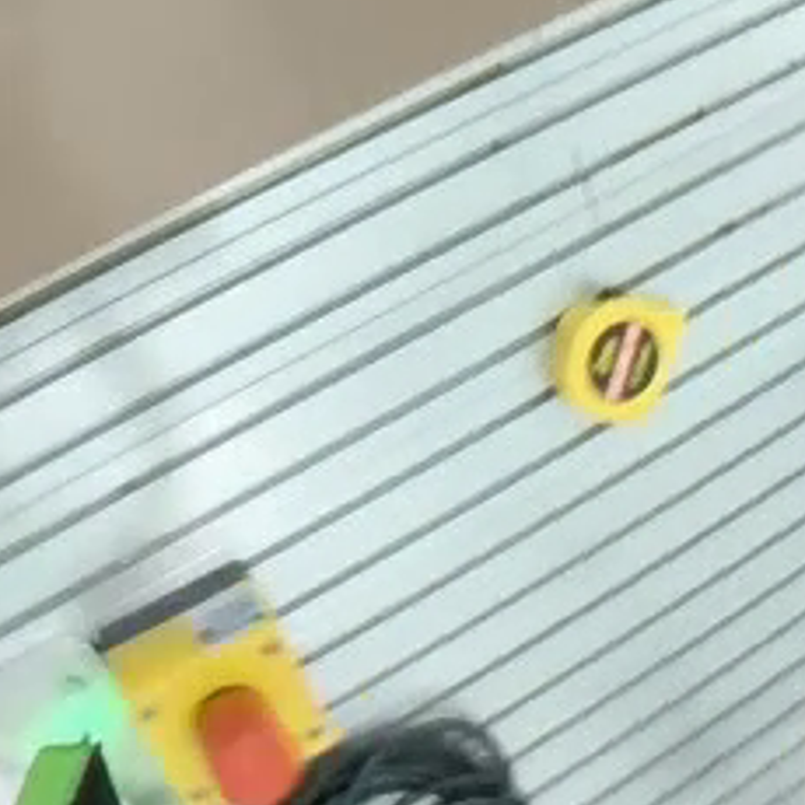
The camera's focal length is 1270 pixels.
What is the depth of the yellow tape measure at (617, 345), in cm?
59.3
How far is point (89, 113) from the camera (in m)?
0.34
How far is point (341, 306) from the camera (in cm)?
54.6
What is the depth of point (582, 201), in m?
0.58
